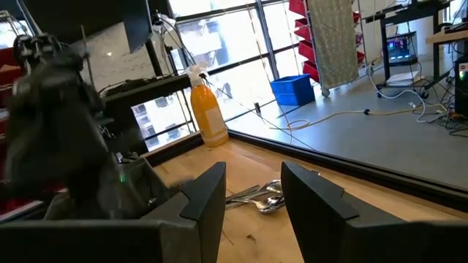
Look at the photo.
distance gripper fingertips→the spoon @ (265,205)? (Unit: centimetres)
Around 30.7 centimetres to the spoon @ (265,205).

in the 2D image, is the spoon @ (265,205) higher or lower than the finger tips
The spoon @ (265,205) is lower in the 2D image.

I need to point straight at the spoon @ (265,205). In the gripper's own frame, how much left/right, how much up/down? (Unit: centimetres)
It's 4.2 centimetres to the right and 19.7 centimetres down in the gripper's frame.

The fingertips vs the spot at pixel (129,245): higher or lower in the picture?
In the picture, the fingertips appear higher than the spot at pixel (129,245).

